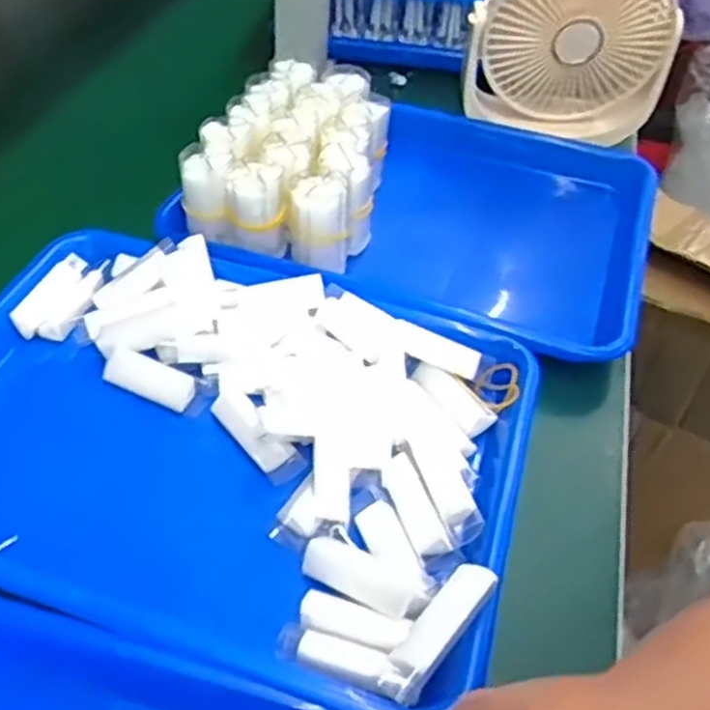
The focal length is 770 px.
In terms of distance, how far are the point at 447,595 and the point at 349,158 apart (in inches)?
11.44

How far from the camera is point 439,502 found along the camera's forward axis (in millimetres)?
396

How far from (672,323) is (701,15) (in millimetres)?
1198

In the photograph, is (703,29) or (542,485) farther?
(703,29)

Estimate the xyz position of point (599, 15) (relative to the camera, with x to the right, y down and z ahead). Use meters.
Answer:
(0.188, -0.262, 0.596)

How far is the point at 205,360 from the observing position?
0.453 meters

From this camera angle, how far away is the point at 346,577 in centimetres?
37.0

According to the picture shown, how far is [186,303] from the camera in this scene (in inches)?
18.50

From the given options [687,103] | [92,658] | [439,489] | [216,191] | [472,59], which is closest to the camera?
[92,658]

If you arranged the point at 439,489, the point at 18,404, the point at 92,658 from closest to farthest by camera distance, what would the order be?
the point at 92,658 < the point at 439,489 < the point at 18,404

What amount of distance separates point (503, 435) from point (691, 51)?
1.370 m

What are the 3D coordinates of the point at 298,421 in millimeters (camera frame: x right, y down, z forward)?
(-32, 37, 432)

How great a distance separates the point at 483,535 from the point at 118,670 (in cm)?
18.3

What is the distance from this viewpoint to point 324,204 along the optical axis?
0.485 m

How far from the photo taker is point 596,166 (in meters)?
0.629

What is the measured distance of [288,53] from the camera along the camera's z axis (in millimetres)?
666

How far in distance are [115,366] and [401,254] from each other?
10.82 inches

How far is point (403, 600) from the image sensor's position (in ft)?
1.179

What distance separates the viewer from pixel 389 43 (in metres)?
0.741

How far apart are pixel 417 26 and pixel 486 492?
1.692 ft

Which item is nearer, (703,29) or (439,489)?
(439,489)

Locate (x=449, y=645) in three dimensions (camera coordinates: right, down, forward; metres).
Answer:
(0.041, 0.126, 0.342)
